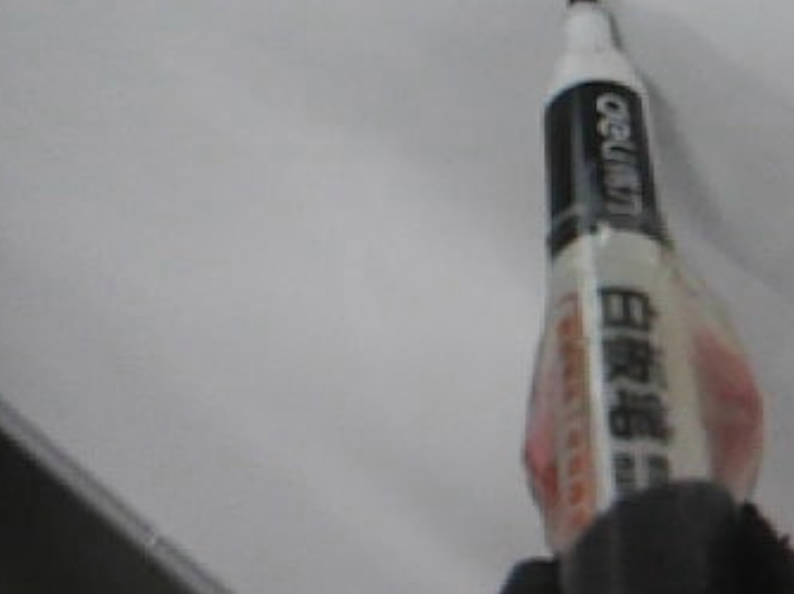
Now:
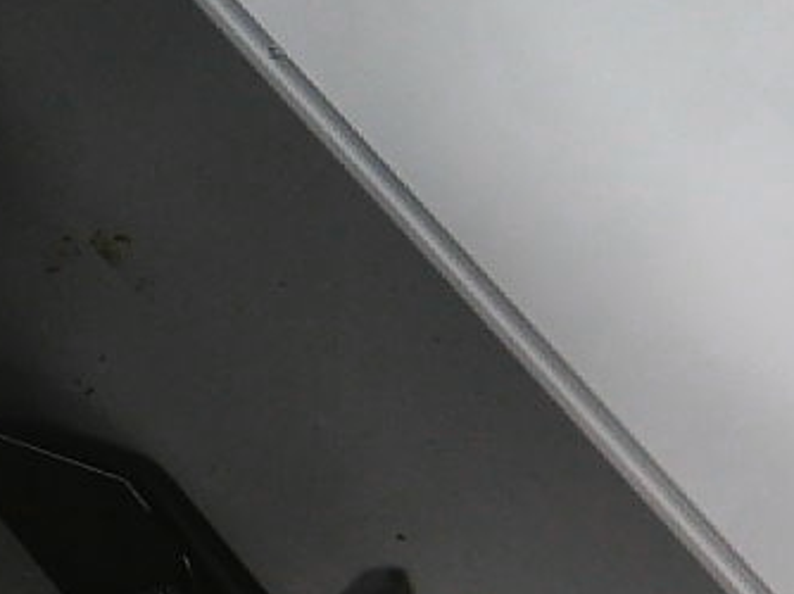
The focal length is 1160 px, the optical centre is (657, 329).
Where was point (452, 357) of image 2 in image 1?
hidden
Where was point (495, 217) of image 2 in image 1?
out of view
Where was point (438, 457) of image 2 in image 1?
out of view
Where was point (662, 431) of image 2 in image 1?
out of view
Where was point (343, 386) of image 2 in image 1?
out of view
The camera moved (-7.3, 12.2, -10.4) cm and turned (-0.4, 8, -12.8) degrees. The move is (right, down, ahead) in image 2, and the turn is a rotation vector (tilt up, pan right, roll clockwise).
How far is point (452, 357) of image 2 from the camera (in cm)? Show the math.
Match in image 1: hidden, so can't triangulate
Estimated depth ≈ 100.4 cm
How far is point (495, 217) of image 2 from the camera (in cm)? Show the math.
Match in image 1: out of view, so can't triangulate
Estimated depth ≈ 41.2 cm
